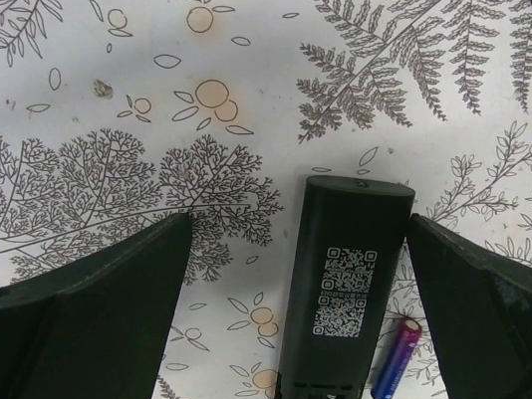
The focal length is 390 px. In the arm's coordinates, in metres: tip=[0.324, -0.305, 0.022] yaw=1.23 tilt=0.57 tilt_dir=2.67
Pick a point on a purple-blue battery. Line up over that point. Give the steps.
Purple-blue battery: at (385, 387)
Where the gripper would land: (299, 223)
Offset right in the picture ≈ 0.039 m
Offset up in the picture ≈ -0.083 m
Picture right, in the arm's axes = (cos(yaw), sin(yaw)) = (cos(1.23), sin(1.23)) = (0.334, 0.942)
Picture up, in the arm's axes = (-sin(yaw), cos(yaw)) = (-0.942, 0.334)
Move = offset right × picture right + offset up × picture up = 0.039 × (0.334, 0.942) + (-0.083) × (-0.942, 0.334) = (0.091, 0.009) m
Target = tip + move = (0.324, -0.305) + (0.091, 0.009) = (0.415, -0.296) m
Distance to move = √(0.091² + 0.009²) = 0.091 m
Lined up already (within 0.02 m)? 0.091 ≥ 0.02, so no
